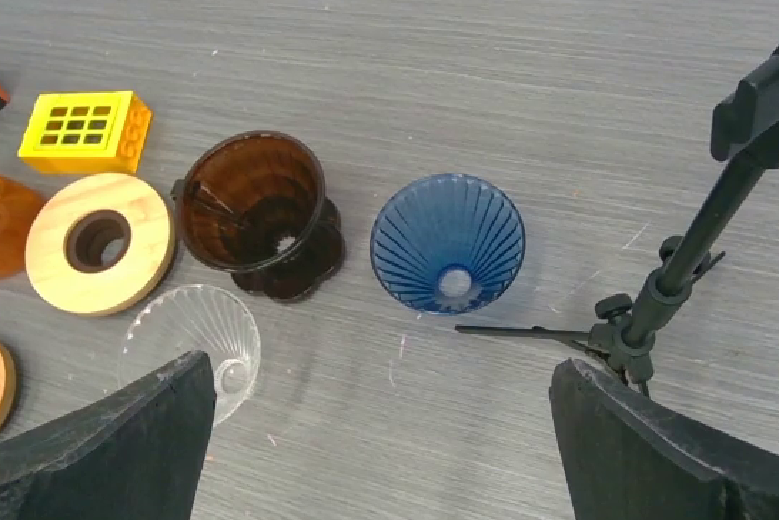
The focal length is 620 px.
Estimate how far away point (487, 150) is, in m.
0.487
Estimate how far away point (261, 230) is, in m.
0.481
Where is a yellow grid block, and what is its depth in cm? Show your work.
Pixel: (87, 127)
Opposite edges: (24, 132), (146, 132)
Size in the image = 146 − 24 = 122 px
Physical size ≈ 10.5 cm
Depth = focal length × physical size ÷ size in the image = 620 × 10.5 ÷ 122 = 53.4 cm
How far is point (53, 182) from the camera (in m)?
0.557
